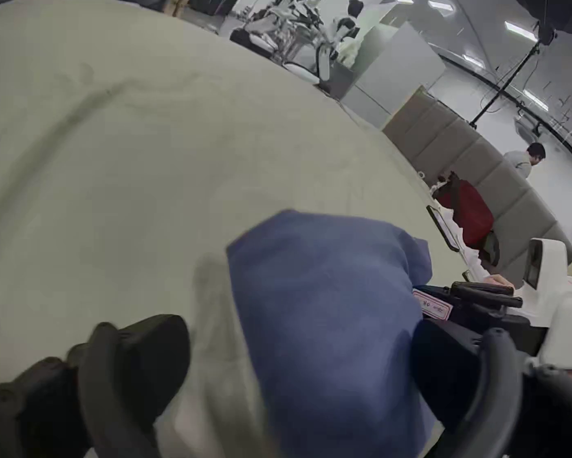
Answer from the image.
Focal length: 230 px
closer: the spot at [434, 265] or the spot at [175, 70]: the spot at [175, 70]
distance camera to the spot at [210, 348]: 4.3 in
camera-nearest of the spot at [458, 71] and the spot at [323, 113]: the spot at [323, 113]
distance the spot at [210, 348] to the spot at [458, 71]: 347.8 in
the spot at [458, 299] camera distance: 5.9 in
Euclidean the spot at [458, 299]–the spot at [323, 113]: 23.4 in
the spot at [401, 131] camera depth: 41.2 in
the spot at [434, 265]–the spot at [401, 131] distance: 37.7 in
